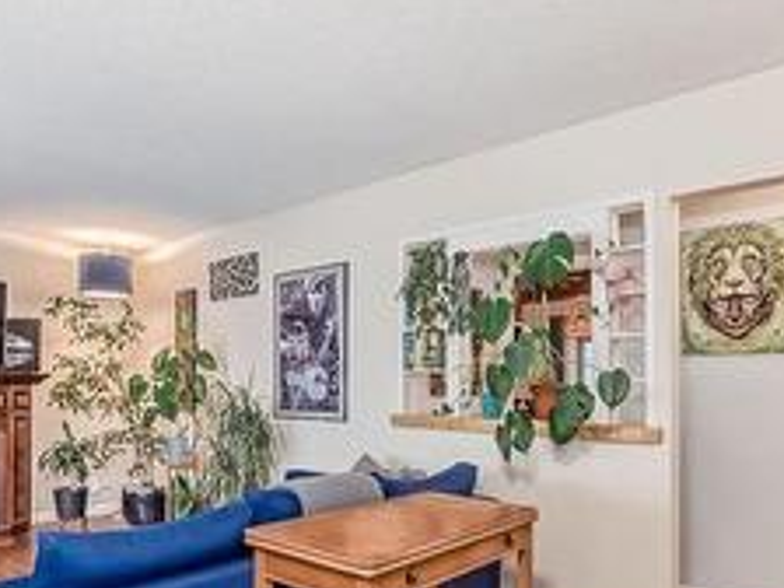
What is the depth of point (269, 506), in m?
2.121
